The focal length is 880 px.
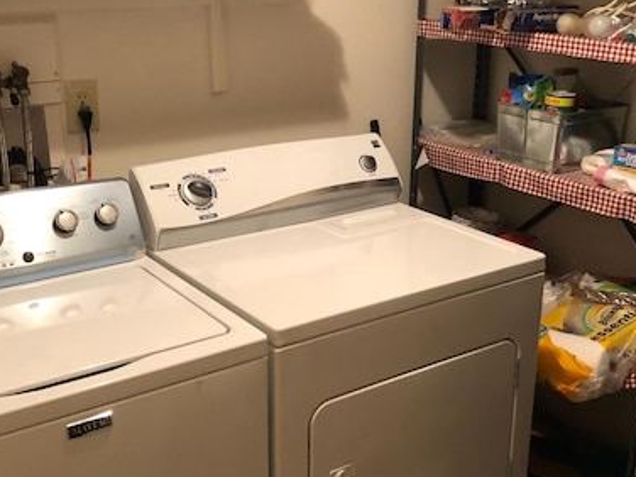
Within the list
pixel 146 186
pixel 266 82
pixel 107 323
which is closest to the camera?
pixel 107 323

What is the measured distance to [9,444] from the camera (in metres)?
1.33

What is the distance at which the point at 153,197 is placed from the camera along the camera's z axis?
1.94 metres

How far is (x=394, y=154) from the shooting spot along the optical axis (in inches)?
107

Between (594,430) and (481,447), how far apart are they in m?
0.84

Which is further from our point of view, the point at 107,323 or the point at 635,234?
the point at 635,234

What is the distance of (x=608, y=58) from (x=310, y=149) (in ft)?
2.39

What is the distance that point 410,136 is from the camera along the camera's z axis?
2720 millimetres

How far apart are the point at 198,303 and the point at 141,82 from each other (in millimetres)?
718

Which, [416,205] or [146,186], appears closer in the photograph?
[146,186]

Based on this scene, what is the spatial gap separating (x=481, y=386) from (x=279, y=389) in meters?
0.54

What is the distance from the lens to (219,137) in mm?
2319

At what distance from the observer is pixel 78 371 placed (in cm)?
142

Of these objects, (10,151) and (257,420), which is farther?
(10,151)

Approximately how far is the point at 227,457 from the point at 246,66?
113 cm

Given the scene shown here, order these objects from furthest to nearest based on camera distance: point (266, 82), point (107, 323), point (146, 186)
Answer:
point (266, 82) > point (146, 186) > point (107, 323)

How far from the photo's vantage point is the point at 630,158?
2.09m

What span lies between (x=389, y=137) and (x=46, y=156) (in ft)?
3.48

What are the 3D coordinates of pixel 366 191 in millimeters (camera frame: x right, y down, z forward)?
(125, -120, 2272)

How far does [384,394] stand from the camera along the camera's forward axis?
1.76 meters

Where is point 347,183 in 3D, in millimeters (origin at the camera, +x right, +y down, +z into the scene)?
(75, -139, 2225)

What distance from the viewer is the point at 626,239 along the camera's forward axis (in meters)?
2.49

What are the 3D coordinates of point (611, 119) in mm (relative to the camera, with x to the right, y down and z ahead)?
(784, -319, 2346)
